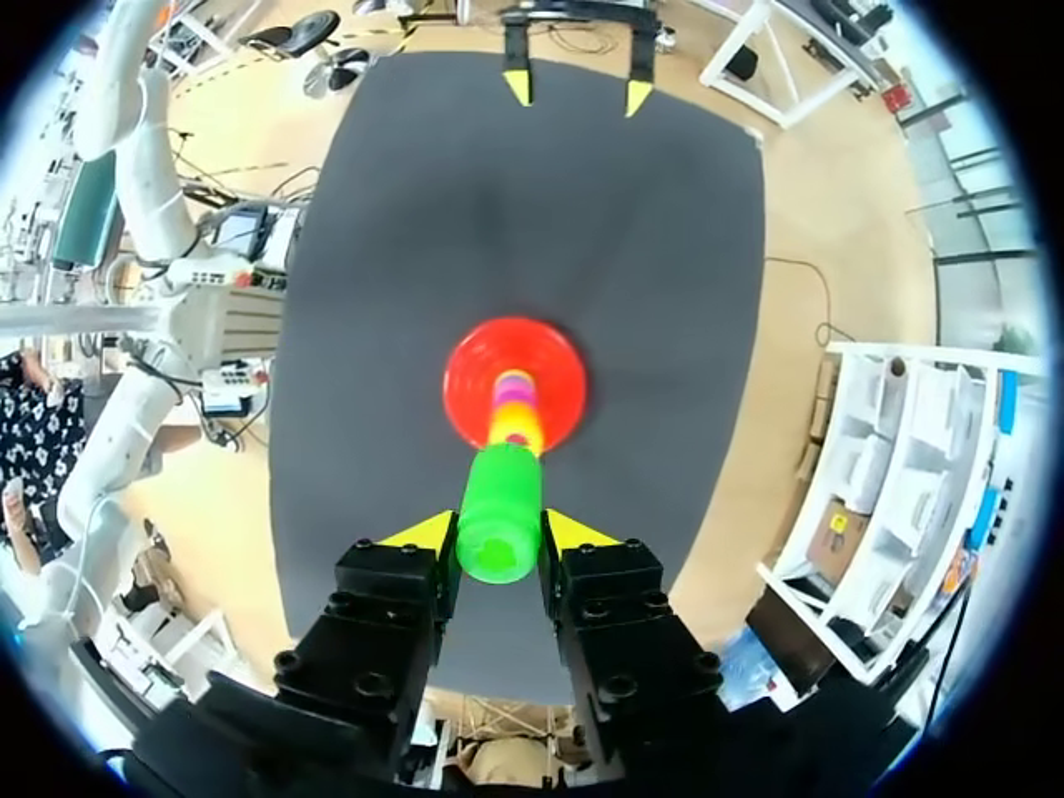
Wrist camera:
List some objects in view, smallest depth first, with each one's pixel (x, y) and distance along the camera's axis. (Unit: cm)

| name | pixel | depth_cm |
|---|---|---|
| red plastic plate | [536, 348] | 40.7 |
| brown cardboard box | [812, 453] | 114.6 |

